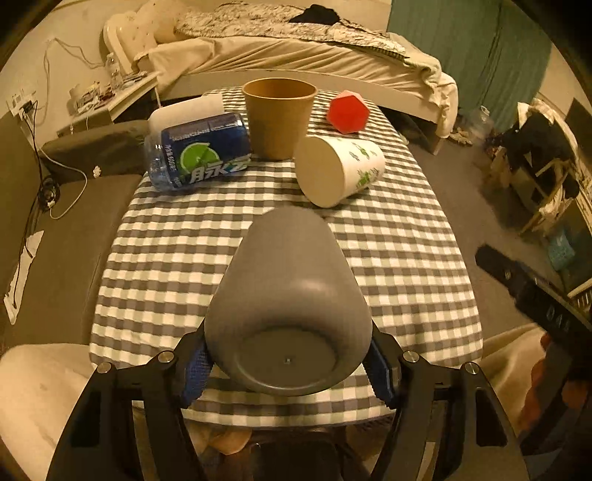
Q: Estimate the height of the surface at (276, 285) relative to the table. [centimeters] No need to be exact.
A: About 10cm.
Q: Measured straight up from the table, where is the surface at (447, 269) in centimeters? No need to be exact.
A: About 0cm.
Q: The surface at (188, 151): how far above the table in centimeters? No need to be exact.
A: About 5cm.
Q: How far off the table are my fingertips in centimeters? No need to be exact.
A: About 4cm.
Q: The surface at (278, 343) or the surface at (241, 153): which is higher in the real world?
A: The surface at (278, 343).
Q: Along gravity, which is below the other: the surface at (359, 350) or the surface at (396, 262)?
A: The surface at (396, 262).
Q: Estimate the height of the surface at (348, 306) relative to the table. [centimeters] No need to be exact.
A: About 10cm.
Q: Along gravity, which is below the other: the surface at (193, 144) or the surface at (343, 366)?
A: The surface at (193, 144).
